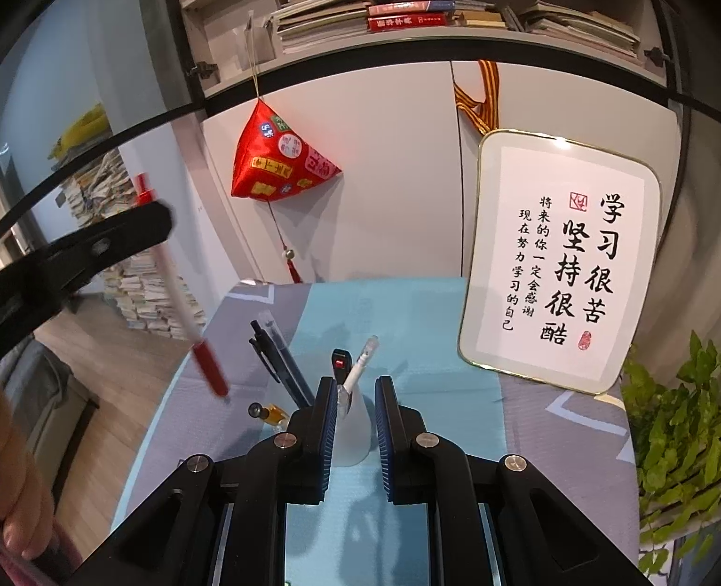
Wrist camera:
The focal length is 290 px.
Of the surface at (387, 427) and the surface at (202, 105), the camera is closer to the surface at (387, 427).
Of the surface at (513, 447) and the surface at (276, 78), the lower depth value goes to the surface at (513, 447).
Depth comparison of the surface at (278, 88) and the surface at (505, 519): the farther is the surface at (278, 88).
The surface at (299, 305) sits 424 millimeters from the camera.
In the real scene, the surface at (276, 78) and the surface at (387, 427) are separated by 601 millimeters, point to point.
